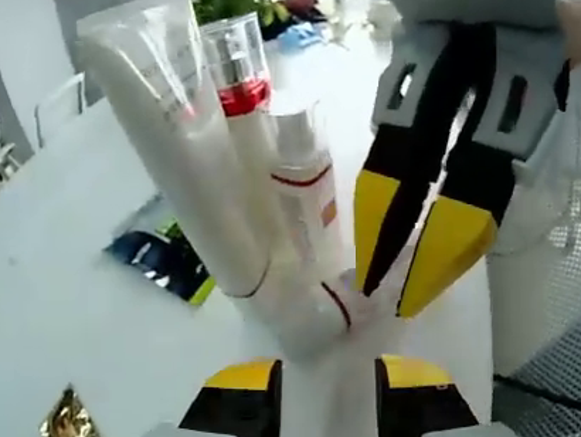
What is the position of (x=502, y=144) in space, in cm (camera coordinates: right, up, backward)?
(7.0, 2.6, -8.0)

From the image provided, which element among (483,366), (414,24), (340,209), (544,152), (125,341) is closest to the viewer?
(544,152)

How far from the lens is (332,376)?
0.154 metres

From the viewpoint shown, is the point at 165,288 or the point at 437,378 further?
the point at 165,288

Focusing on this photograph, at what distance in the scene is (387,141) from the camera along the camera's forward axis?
0.372ft

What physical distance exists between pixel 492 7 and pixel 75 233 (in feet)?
1.425

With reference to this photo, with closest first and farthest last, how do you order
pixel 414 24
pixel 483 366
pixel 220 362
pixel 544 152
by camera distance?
pixel 544 152 → pixel 414 24 → pixel 483 366 → pixel 220 362

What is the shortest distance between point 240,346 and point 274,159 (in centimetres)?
11.8

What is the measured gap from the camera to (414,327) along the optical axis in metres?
0.165

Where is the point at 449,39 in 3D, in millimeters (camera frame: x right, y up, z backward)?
(67, 79, -100)

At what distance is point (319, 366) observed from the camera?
0.160 metres

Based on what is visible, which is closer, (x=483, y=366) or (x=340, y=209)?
(x=483, y=366)

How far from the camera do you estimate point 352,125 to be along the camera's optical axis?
0.357 m

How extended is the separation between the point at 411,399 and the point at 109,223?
0.346 meters

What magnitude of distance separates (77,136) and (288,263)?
30.38 inches

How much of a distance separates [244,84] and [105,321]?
0.702 feet

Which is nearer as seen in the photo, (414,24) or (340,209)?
(414,24)

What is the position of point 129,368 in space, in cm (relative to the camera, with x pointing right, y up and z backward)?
(-12.0, -10.6, -17.6)

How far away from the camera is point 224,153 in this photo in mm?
126

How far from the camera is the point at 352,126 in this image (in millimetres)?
354

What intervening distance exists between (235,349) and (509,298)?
0.614 ft

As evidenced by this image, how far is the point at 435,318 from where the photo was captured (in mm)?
166

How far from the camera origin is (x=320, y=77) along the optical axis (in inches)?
20.52
